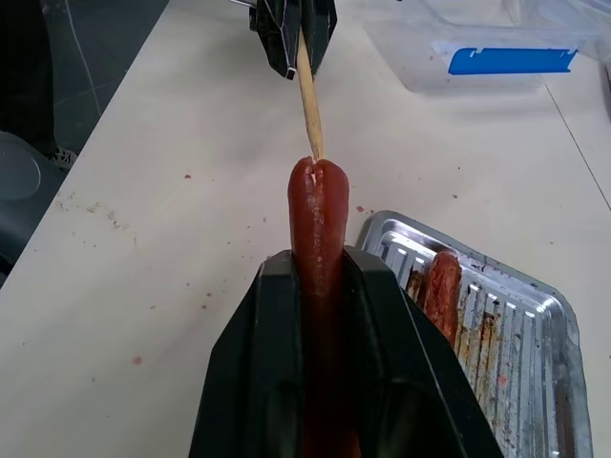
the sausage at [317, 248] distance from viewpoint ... 0.086m
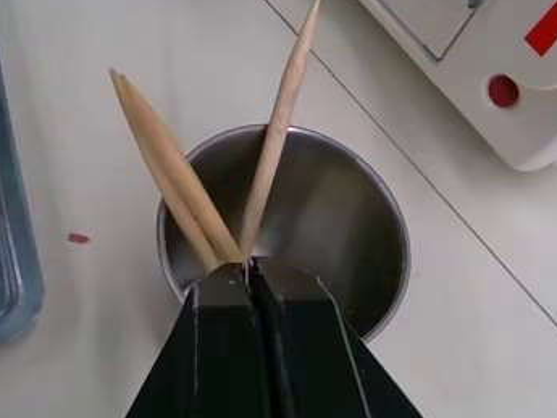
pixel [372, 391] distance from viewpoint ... 0.066m
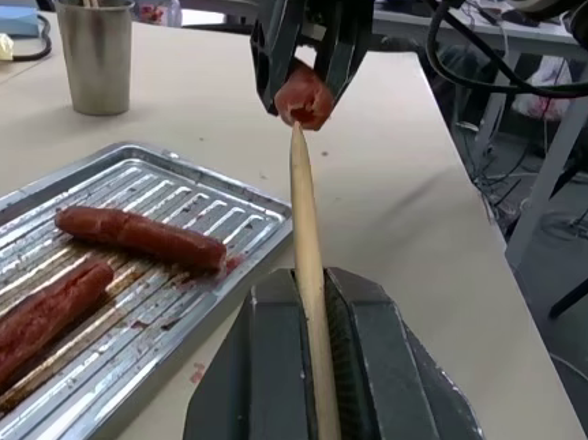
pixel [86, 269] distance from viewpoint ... 0.246m
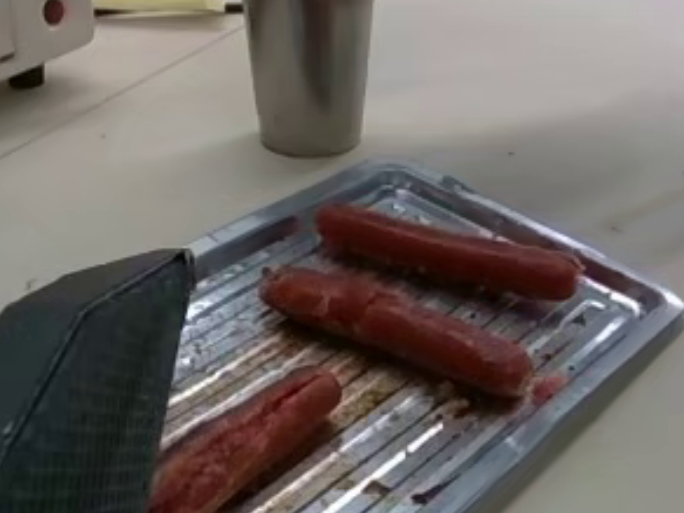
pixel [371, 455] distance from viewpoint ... 0.263m
